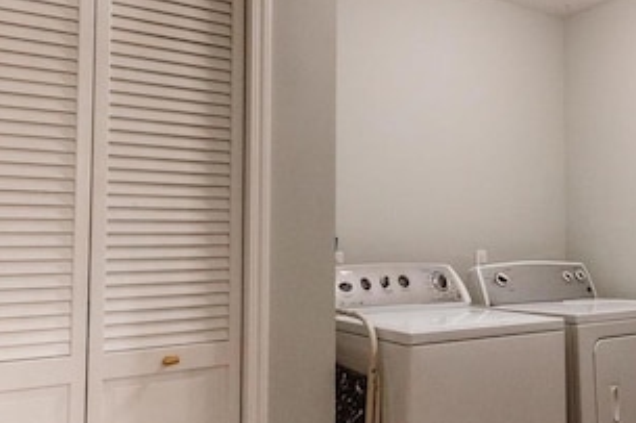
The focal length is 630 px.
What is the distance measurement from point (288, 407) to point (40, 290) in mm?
728

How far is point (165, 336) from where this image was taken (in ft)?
5.76

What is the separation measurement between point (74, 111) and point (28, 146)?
0.45ft

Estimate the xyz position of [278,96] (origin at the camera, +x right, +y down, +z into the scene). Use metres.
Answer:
(-0.11, -0.34, 1.86)

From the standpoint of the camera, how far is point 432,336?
193 centimetres

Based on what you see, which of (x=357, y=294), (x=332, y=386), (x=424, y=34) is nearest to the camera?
(x=332, y=386)

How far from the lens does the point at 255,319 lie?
5.92 ft

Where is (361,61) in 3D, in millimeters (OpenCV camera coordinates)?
(208, -678, 2812)

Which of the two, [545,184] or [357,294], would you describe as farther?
[545,184]

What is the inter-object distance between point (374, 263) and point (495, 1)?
159 cm

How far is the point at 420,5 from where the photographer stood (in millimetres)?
2987

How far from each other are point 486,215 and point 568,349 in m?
1.02

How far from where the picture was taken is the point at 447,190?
303cm

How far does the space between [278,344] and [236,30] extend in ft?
3.02

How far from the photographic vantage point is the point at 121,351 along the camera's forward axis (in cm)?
170

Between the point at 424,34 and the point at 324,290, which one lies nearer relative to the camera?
the point at 324,290

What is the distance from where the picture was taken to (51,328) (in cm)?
163

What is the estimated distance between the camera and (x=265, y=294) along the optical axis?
5.96 ft

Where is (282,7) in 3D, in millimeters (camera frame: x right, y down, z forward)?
(-96, -608, 1879)

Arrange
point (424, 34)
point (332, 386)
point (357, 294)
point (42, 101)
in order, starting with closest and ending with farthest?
point (42, 101) → point (332, 386) → point (357, 294) → point (424, 34)

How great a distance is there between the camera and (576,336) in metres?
2.22

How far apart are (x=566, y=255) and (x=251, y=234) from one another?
7.27 ft

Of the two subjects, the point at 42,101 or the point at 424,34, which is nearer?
the point at 42,101
